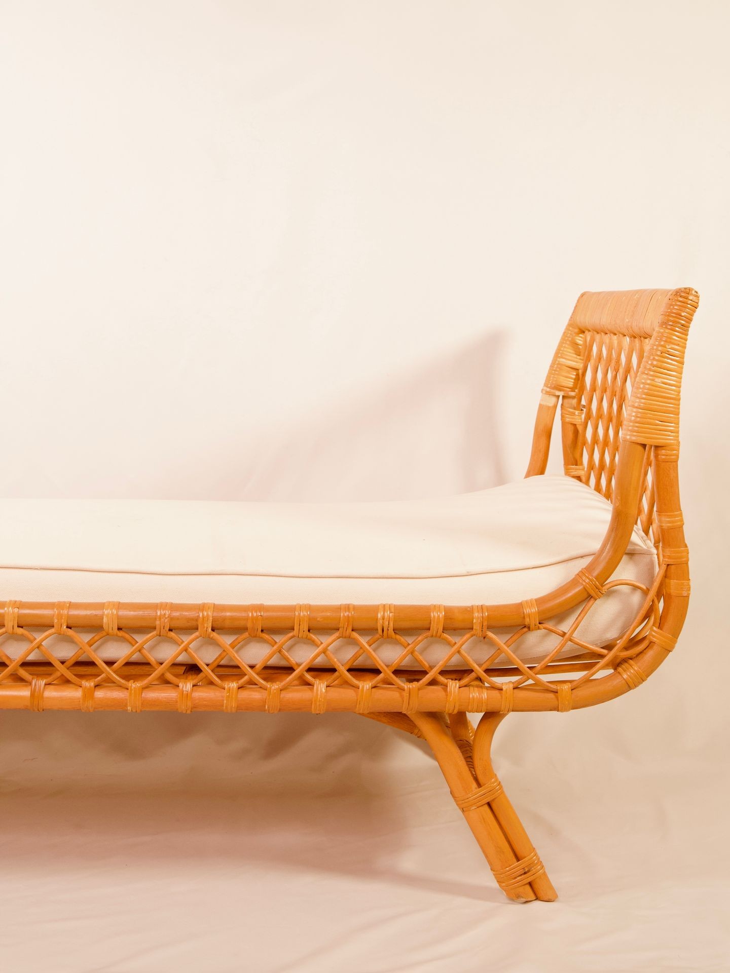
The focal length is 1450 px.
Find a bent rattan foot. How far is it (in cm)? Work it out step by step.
Pixel: (486, 805)
Edges: (433, 713), (535, 898)
Apparent size = √((535 - 433)² + (898 - 713)²) = 211 px
True size ≈ 25.3 cm
Distance = focal length × true size / apparent size = 1450 × 25.3 / 211 = 173.9 cm
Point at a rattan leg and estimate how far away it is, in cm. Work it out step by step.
Pixel: (473, 806)
Edges: (425, 714), (523, 899)
Apparent size = √((523 - 425)² + (899 - 714)²) = 209 px
True size ≈ 25.2 cm
Distance = focal length × true size / apparent size = 1450 × 25.2 / 209 = 174.8 cm
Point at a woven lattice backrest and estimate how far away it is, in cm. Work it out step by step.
Pixel: (611, 379)
Edges: (599, 492), (636, 292)
Apparent size = √((636 - 599)² + (492 - 292)²) = 203 px
True size ≈ 28.3 cm
Distance = focal length × true size / apparent size = 1450 × 28.3 / 203 = 202.1 cm
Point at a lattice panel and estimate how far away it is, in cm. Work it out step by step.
Pixel: (608, 413)
Edges: (603, 333), (647, 535)
Apparent size = √((647 - 603)² + (535 - 333)²) = 207 px
True size ≈ 30.0 cm
Distance = focal length × true size / apparent size = 1450 × 30.0 / 207 = 210.1 cm
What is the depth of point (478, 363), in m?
2.353
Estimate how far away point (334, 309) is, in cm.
233.2
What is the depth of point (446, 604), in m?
1.684
